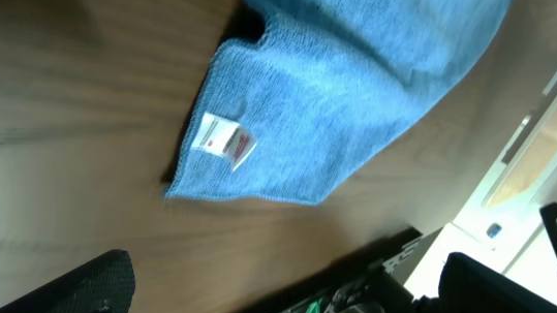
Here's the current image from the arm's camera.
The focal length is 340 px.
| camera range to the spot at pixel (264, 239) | 11.3 inches |
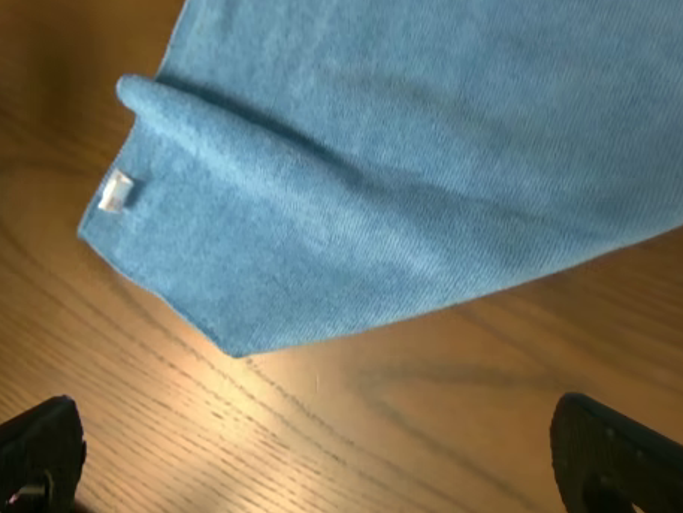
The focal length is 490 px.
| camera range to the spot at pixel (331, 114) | 10.3 inches |
